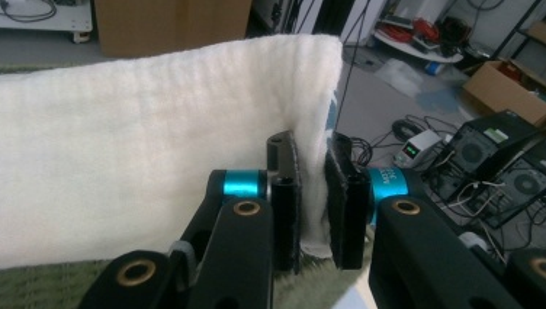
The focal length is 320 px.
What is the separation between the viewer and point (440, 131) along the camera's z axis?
1921 mm

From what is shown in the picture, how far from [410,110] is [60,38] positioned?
203.8 cm

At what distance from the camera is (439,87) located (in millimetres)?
2354

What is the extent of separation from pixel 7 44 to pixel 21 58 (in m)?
0.136

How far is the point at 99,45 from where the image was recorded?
1636 millimetres

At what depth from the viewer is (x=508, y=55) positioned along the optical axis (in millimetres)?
2615

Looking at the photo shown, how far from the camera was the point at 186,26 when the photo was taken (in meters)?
1.699

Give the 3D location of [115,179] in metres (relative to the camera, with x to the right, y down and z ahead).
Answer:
(-0.080, 0.013, 0.161)

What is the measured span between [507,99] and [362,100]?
93.5 centimetres

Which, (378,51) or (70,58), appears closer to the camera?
(70,58)

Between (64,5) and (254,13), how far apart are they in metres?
1.201

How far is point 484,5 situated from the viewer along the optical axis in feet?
8.706

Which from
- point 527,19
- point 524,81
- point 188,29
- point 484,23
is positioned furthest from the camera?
point 484,23

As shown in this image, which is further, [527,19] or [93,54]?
[527,19]

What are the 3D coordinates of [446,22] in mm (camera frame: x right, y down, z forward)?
(1532, -1169, 2739)

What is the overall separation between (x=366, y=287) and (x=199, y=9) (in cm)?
167.9

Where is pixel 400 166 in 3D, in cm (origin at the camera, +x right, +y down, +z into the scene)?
(60.9, 5.5, 151.0)

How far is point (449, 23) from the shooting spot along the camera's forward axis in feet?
8.882

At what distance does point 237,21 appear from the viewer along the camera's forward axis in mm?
1799

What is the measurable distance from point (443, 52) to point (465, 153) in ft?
5.061

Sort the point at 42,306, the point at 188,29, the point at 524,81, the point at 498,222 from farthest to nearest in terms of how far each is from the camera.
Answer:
1. the point at 524,81
2. the point at 188,29
3. the point at 498,222
4. the point at 42,306

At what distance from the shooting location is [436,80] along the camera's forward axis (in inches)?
95.33

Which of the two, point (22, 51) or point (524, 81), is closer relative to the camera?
point (22, 51)
